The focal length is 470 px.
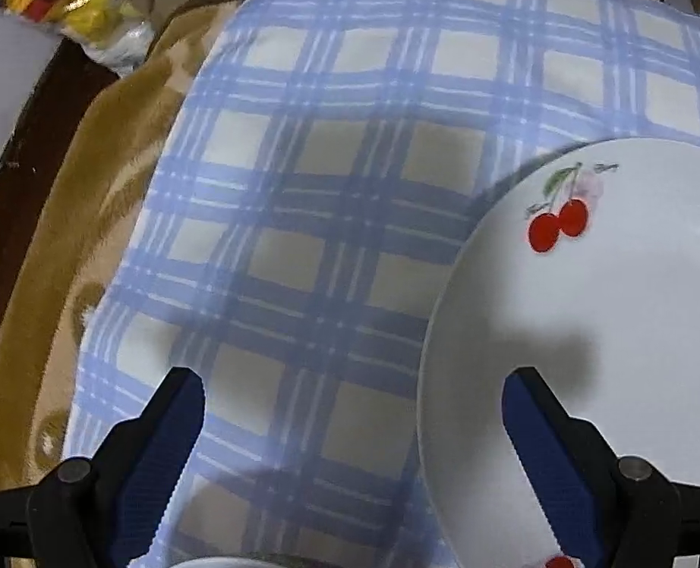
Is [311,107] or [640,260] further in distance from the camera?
[311,107]

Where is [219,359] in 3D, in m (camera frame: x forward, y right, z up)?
(0.176, -0.051, -0.030)

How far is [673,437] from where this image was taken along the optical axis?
0.136 m

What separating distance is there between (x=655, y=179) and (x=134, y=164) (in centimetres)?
25.1

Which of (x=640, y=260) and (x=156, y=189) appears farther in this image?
(x=156, y=189)

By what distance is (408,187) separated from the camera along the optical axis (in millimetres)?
177

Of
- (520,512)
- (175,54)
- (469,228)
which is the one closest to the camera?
(520,512)

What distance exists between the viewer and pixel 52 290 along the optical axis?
27.3cm

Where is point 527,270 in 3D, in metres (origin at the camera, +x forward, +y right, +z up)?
(0.160, 0.064, 0.004)

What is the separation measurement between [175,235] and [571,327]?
6.70 inches

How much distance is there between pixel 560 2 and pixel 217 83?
18.5cm

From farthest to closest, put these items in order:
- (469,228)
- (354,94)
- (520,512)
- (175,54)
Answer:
(175,54)
(354,94)
(469,228)
(520,512)

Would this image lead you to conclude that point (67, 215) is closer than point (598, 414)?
No

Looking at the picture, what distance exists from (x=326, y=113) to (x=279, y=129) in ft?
0.075

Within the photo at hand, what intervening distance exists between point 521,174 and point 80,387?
8.56 inches

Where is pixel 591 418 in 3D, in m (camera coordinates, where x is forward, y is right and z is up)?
(0.145, 0.084, -0.049)

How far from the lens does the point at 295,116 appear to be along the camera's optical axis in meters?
0.203

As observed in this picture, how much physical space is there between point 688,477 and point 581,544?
112 millimetres

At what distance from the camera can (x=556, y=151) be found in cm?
16.9

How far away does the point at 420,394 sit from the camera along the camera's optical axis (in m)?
0.133

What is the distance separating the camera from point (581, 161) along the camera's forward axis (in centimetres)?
14.9

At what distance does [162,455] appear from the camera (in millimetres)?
86

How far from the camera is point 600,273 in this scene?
0.516 feet
